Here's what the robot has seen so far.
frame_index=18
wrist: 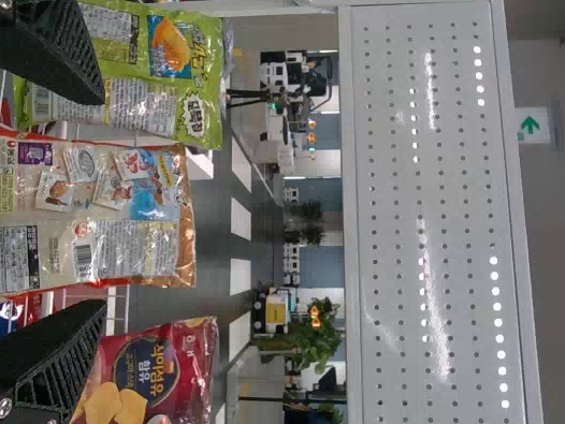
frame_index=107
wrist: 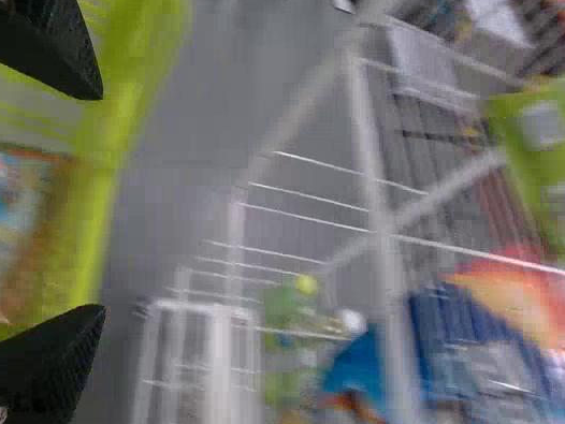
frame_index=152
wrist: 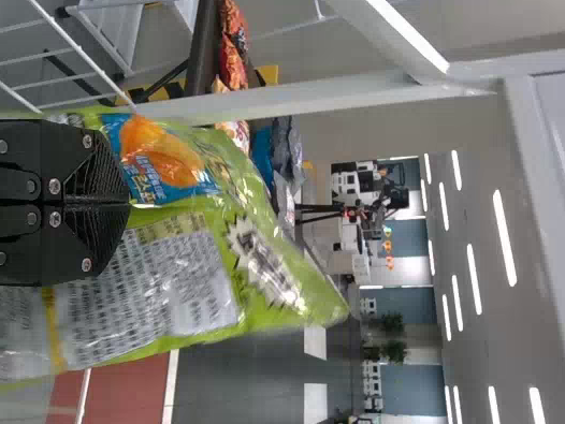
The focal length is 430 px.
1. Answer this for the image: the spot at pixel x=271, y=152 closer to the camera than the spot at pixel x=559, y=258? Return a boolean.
false
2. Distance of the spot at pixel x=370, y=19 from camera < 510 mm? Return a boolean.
true
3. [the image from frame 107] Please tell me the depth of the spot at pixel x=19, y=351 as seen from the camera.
That's 112 mm.
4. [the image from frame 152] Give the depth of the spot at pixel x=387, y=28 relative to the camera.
About 212 mm from the camera.
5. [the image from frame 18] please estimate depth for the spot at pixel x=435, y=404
I'd say 438 mm.
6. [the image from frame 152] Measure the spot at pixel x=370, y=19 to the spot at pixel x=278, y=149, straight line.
Just about 1279 mm.
